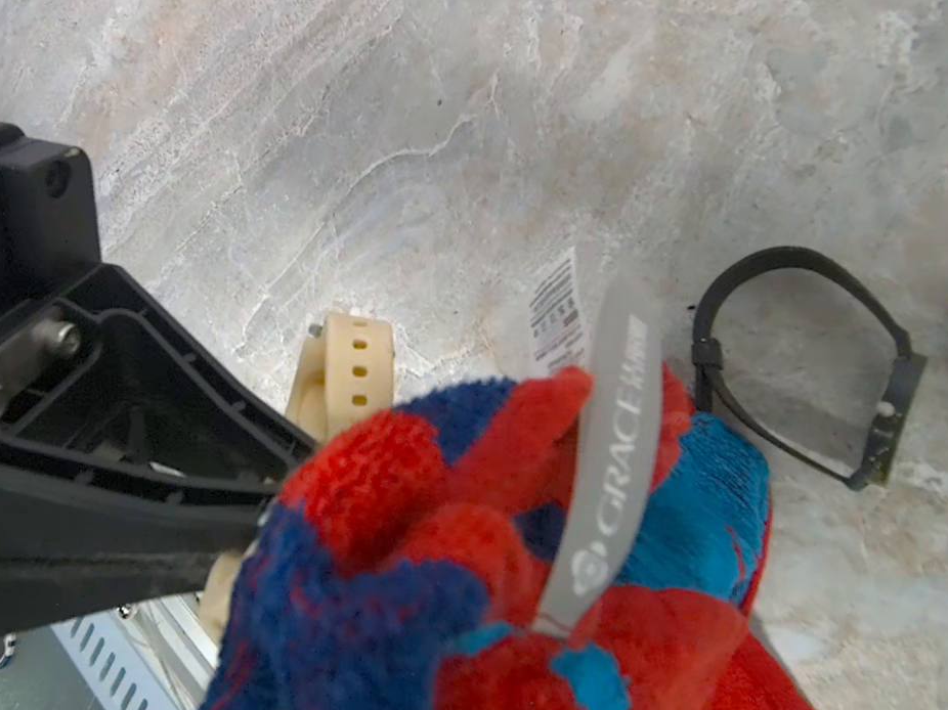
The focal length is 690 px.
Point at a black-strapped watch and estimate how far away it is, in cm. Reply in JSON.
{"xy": [772, 260], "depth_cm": 25.0}
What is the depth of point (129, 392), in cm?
15.3
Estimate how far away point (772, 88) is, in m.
0.260
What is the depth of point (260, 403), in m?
0.141
